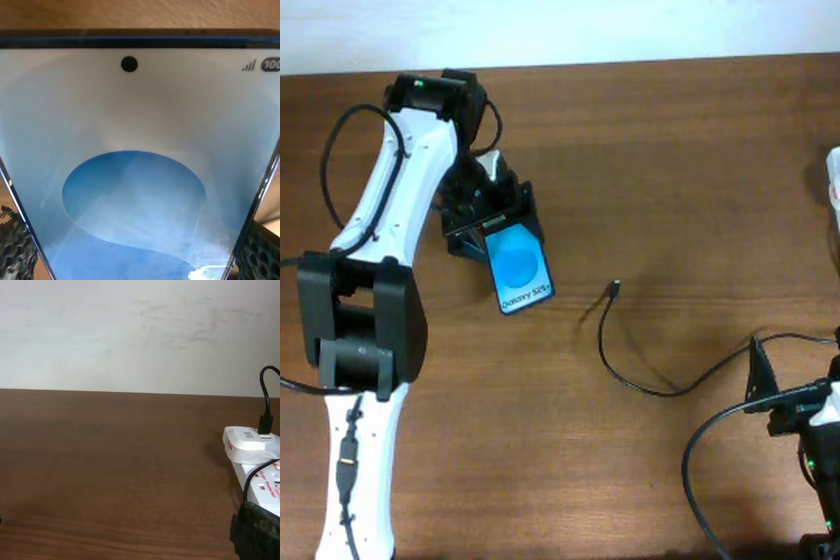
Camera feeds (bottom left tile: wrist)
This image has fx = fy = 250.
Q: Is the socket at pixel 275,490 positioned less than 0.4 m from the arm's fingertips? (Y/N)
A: Y.
